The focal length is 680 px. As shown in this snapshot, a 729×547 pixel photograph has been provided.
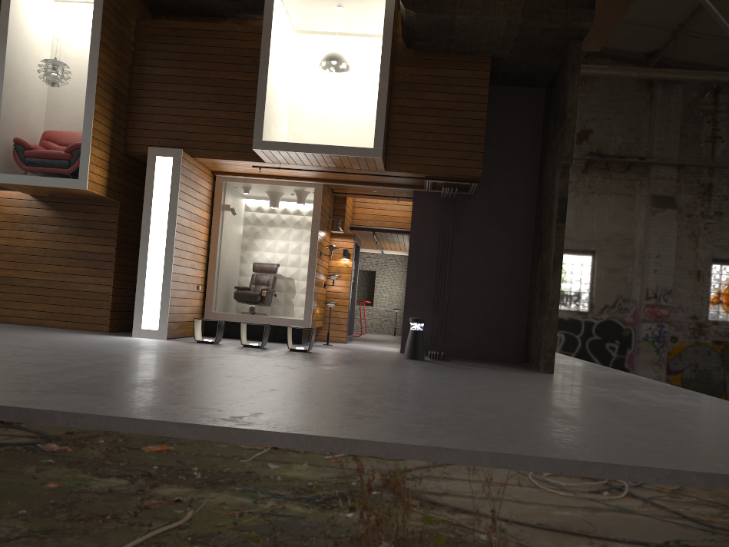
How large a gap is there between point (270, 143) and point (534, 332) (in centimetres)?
536

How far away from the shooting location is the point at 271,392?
5.64m

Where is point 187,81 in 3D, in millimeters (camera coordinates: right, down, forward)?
(-2976, -3237, 11676)

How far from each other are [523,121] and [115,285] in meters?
7.84

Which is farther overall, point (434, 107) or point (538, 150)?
point (538, 150)

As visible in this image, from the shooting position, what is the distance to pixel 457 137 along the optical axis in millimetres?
11275

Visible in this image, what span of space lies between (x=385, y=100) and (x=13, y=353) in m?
6.23

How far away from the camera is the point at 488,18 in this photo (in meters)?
9.96

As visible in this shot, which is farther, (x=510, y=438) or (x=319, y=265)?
(x=319, y=265)

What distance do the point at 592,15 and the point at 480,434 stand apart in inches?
298

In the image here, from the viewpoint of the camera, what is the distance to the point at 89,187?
10576 mm

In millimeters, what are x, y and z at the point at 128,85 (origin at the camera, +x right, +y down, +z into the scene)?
(-3978, -3163, 11702)

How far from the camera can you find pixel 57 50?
11.9 m

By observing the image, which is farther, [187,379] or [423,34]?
[423,34]

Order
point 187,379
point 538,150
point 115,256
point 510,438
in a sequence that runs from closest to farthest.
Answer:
point 510,438 < point 187,379 < point 115,256 < point 538,150

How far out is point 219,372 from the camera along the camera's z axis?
6814mm

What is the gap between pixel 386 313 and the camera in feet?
72.2

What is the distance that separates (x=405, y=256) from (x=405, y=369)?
43.0 ft

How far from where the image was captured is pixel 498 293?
40.9 ft

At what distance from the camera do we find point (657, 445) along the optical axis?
15.0 feet

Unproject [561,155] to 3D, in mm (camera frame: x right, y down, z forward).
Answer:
(3040, -1819, 10563)

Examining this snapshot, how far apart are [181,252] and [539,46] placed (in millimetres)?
6632

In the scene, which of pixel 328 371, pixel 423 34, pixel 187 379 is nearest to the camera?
pixel 187 379
